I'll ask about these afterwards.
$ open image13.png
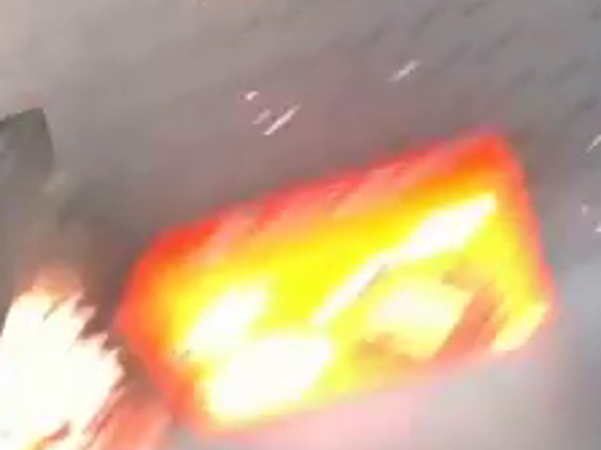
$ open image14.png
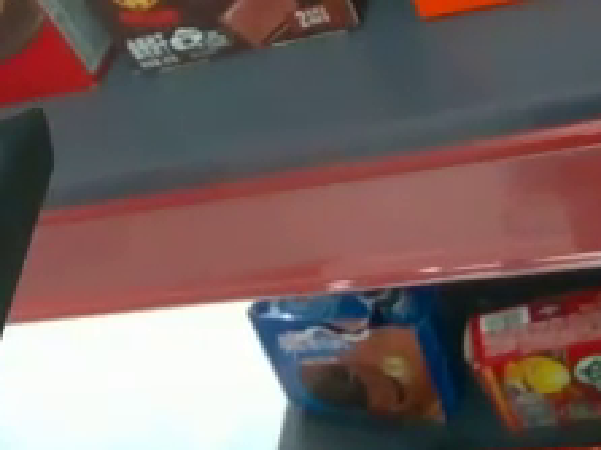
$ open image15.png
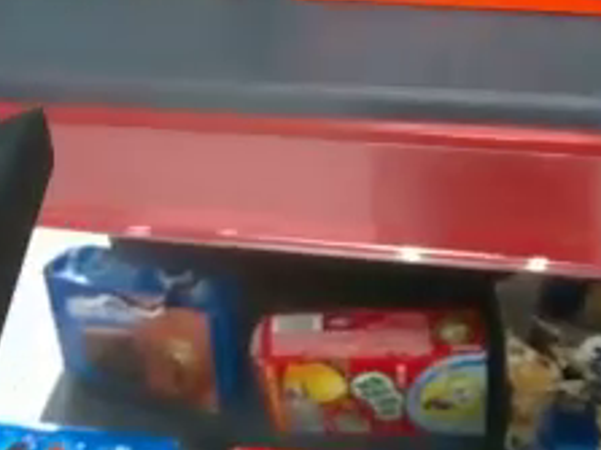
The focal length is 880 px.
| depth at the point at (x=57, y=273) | 61.9 centimetres. |
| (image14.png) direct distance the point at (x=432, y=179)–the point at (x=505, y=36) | 5.1 centimetres. |
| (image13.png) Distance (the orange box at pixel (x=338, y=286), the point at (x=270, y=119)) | 4.0 centimetres. |
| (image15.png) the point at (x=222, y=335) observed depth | 60.9 centimetres. |
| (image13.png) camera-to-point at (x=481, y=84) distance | 19.7 centimetres. |
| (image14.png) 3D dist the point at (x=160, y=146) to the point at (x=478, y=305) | 36.4 centimetres. |
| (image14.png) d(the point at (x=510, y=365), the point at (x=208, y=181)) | 35.3 centimetres. |
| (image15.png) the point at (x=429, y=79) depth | 24.8 centimetres. |
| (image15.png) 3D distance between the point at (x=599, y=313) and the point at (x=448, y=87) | 29.9 centimetres. |
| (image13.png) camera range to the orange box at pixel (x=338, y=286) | 19.4 centimetres. |
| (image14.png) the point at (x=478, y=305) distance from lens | 59.8 centimetres. |
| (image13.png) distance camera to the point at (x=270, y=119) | 18.3 centimetres. |
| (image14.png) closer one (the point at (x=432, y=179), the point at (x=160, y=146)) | The point at (x=432, y=179). |
